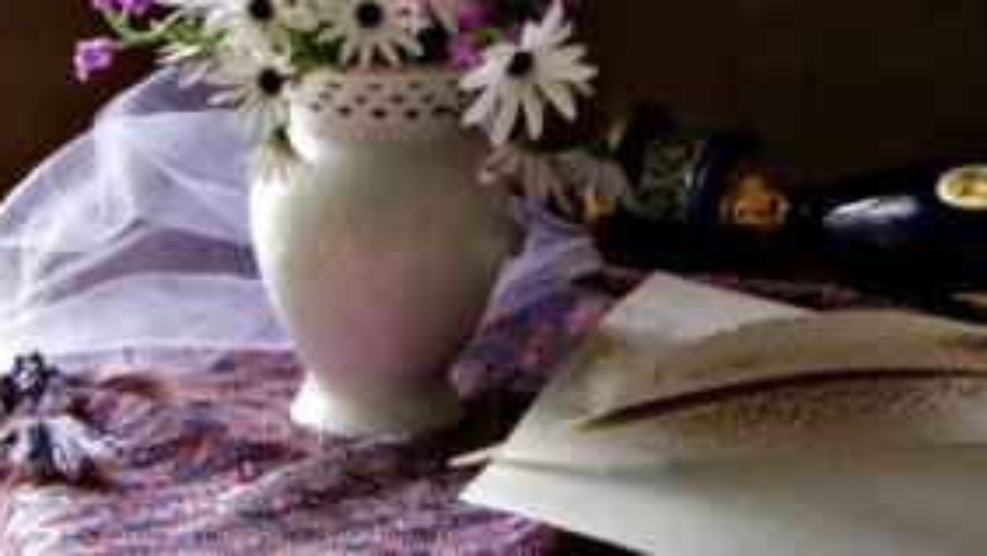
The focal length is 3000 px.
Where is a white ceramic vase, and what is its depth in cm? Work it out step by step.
Pixel: (379, 250)
Opposite edges: (376, 431), (383, 71)
Size in pixels = sqrt((383 - 376)^2 + (431 - 71)^2) = 360 px
Physical size: about 15.1 cm
Depth = focal length * physical size / size in pixels = 3000 * 15.1 / 360 = 125.8 cm
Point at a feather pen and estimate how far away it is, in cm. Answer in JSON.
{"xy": [810, 389], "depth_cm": 125.2}
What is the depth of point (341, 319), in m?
1.26
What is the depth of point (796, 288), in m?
1.47
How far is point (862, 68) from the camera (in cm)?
177.3
